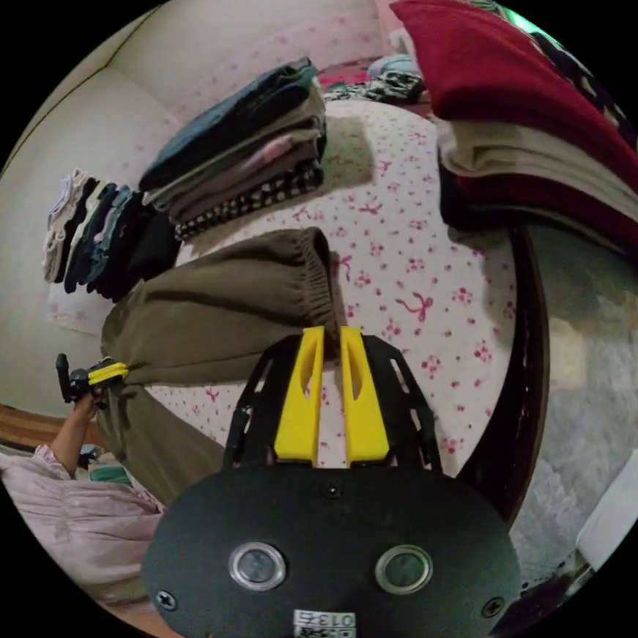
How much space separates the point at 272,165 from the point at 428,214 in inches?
8.64

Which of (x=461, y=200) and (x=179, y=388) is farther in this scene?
(x=179, y=388)

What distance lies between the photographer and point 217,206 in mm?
316

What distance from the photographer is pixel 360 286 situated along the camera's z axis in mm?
199

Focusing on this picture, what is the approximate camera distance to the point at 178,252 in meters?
0.406

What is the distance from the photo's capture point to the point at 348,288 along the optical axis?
20.4cm

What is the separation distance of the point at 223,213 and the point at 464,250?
1.237 feet

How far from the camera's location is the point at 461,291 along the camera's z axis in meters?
0.157

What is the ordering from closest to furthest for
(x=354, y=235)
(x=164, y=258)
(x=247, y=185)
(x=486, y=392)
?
(x=486, y=392) → (x=354, y=235) → (x=247, y=185) → (x=164, y=258)

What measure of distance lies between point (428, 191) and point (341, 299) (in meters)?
0.170

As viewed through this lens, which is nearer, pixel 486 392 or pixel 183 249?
pixel 486 392

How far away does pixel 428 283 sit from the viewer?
0.565 ft

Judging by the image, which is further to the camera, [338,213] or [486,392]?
[338,213]

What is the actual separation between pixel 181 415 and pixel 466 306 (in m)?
0.408

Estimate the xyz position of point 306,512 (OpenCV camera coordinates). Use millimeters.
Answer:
(-4, 47, 36)

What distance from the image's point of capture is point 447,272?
0.166 m

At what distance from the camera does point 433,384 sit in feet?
0.484

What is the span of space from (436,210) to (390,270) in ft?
0.308

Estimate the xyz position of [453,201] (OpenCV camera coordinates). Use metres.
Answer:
(0.125, -0.113, 0.151)

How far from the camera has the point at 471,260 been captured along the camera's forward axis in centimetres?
15.9

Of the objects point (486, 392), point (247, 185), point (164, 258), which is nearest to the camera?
point (486, 392)

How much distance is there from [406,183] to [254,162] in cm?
20.3

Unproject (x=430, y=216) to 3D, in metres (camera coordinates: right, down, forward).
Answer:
(0.119, -0.113, 0.188)
